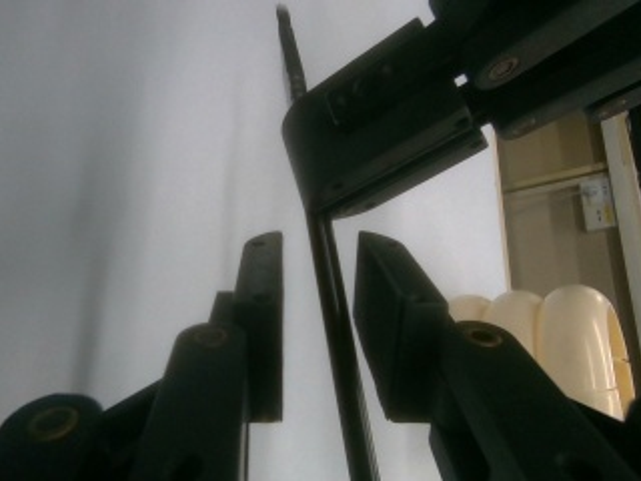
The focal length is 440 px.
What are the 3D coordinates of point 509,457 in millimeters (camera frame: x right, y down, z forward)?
(21, 25, 51)

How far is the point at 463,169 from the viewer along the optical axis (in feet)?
1.365

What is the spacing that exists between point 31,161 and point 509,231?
51.82 inches

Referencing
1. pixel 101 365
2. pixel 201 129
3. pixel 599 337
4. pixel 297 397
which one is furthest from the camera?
pixel 599 337

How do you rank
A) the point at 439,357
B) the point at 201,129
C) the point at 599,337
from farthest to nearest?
the point at 599,337, the point at 201,129, the point at 439,357

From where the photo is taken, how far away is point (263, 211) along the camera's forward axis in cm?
19.0

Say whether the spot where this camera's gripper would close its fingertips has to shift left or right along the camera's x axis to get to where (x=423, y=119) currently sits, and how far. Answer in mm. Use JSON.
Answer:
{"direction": "right", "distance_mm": 21}

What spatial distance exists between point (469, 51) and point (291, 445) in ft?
0.540

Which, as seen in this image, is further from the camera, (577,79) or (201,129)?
(201,129)

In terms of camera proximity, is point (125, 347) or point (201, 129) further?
point (201, 129)

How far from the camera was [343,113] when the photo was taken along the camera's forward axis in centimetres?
8.8

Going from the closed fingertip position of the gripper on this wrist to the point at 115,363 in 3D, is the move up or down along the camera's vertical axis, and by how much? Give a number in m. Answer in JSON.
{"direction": "down", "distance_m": 0.031}

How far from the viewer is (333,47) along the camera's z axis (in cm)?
25.6

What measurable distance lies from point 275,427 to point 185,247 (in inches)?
3.31

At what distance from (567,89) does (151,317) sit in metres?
0.128

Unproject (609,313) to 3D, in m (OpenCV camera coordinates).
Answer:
(0.166, 0.042, 0.267)

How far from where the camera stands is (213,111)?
6.84 inches

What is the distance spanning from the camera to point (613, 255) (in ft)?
3.732

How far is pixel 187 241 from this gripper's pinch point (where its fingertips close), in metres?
0.063

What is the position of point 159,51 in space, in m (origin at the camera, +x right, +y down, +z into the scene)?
(-0.060, -0.070, 0.155)

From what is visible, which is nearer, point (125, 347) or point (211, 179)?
point (125, 347)

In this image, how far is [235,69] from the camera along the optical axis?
0.188 meters

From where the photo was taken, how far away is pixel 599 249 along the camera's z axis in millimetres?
1160

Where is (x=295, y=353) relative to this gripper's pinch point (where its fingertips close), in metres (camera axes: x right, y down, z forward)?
(-0.010, 0.044, 0.081)

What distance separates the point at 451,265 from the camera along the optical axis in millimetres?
360

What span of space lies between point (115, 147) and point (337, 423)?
0.160m

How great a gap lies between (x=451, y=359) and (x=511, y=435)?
0.016 meters
